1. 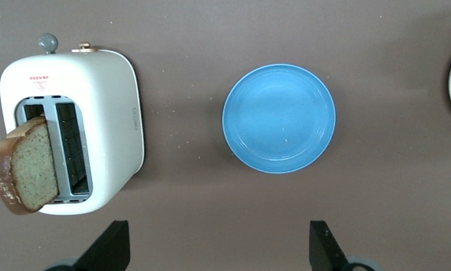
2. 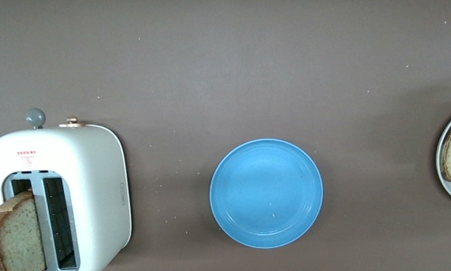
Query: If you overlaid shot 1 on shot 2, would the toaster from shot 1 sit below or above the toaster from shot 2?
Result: above
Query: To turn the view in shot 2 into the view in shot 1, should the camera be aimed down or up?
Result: down
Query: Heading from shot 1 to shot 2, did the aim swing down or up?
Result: up
